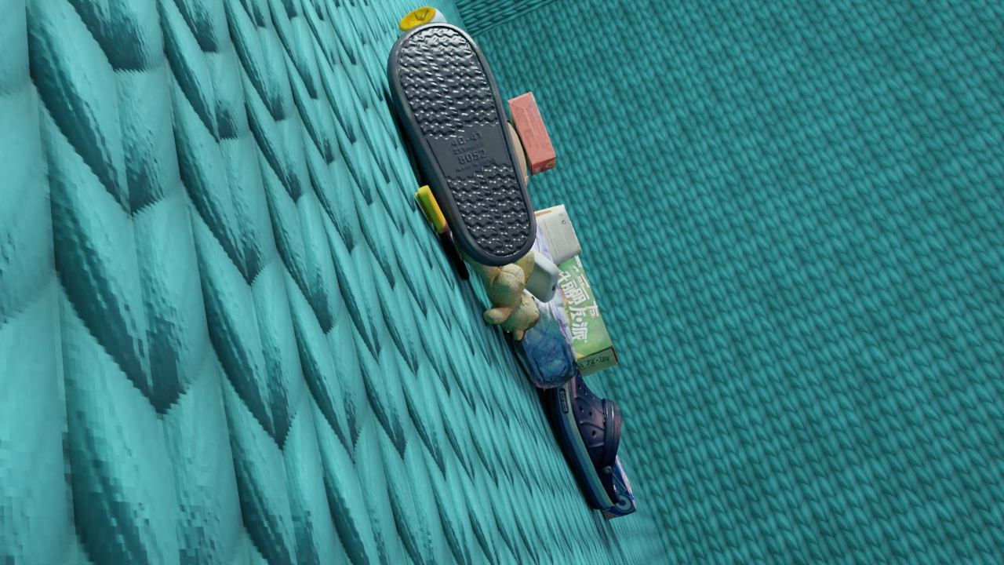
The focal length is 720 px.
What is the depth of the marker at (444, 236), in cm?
69.8
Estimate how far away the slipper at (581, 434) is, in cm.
101.1
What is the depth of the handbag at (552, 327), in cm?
95.5
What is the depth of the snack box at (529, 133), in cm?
120.6
